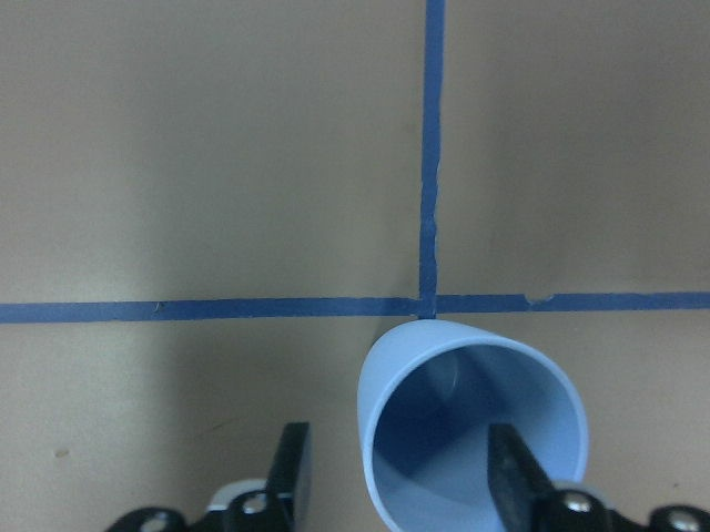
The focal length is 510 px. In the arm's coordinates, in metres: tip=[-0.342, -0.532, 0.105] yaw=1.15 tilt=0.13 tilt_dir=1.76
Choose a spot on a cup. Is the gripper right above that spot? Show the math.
Cup: at (439, 379)
Where the gripper would land: (360, 367)
Gap right in the image ≈ 0.042 m
Gap up in the image ≈ -0.008 m
Image right, in the arm's axes = (cos(yaw), sin(yaw)) = (cos(1.15), sin(1.15)) = (0.408, 0.913)
Image up, in the arm's axes = (-sin(yaw), cos(yaw)) = (-0.913, 0.408)
Move = gap right × image right + gap up × image up = 0.042 × (0.408, 0.913) + (-0.008) × (-0.913, 0.408) = (0.024, 0.035) m
Goal = tip + move = (-0.342, -0.532) + (0.024, 0.035) = (-0.318, -0.497) m
Distance to move = √(0.024² + 0.035²) = 0.042 m
Lined up (within 0.02 m)? 0.042 ≥ 0.02, so no
